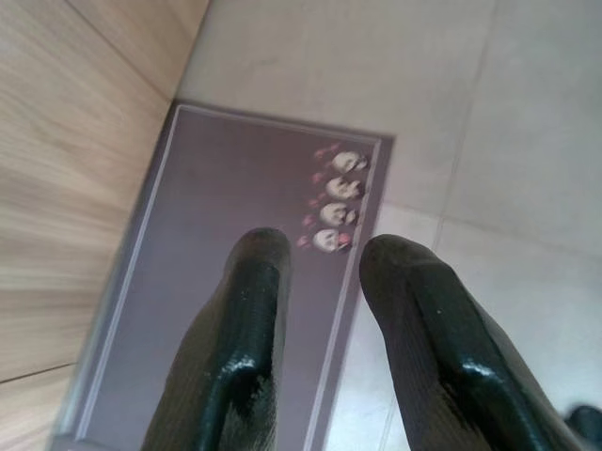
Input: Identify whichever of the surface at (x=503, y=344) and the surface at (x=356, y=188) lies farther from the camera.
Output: surface at (x=356, y=188)
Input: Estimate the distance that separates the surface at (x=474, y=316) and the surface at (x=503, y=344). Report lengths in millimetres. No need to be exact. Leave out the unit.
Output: 6
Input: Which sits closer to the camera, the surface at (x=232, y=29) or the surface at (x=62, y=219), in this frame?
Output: surface at (x=62, y=219)
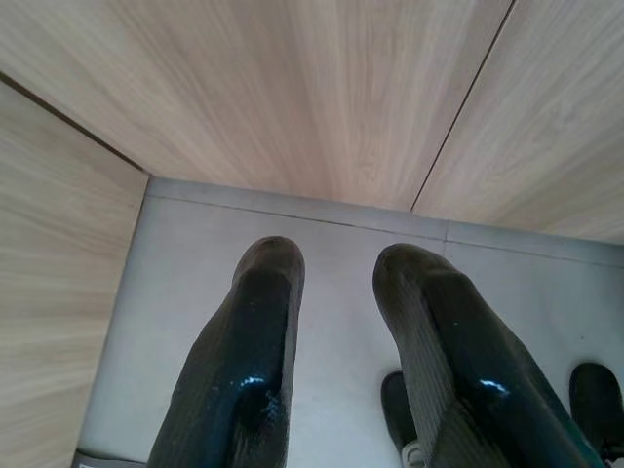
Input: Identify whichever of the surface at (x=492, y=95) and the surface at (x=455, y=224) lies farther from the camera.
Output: surface at (x=455, y=224)
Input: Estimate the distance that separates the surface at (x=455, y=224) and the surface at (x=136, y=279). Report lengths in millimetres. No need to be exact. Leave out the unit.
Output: 601
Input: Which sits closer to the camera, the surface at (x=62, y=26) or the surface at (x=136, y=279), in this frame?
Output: surface at (x=62, y=26)
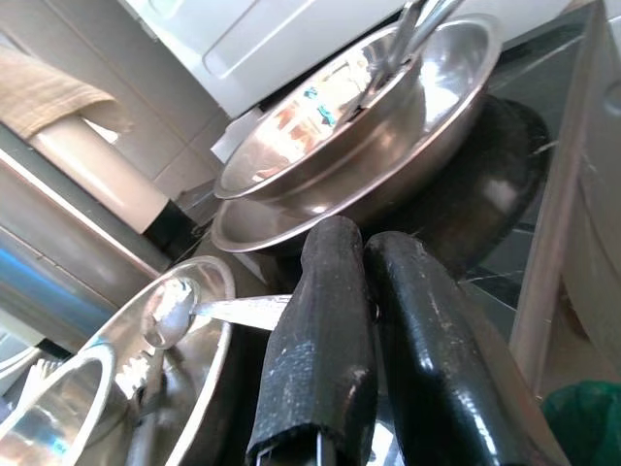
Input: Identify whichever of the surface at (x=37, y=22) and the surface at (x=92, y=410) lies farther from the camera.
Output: surface at (x=37, y=22)
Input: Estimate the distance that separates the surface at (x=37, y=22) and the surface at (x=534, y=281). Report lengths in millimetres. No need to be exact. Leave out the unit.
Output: 671
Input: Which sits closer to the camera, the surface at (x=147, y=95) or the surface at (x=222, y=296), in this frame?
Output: surface at (x=222, y=296)
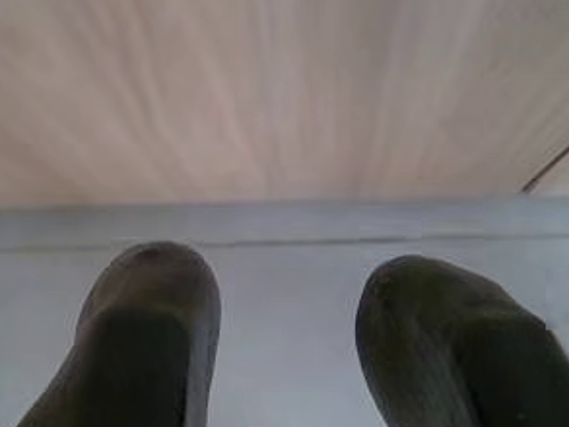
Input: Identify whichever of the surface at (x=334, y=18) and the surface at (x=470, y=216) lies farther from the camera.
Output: surface at (x=470, y=216)
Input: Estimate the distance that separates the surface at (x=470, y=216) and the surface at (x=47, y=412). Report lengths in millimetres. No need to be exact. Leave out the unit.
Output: 644
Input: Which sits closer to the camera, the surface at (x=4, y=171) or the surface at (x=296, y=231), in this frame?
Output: surface at (x=4, y=171)
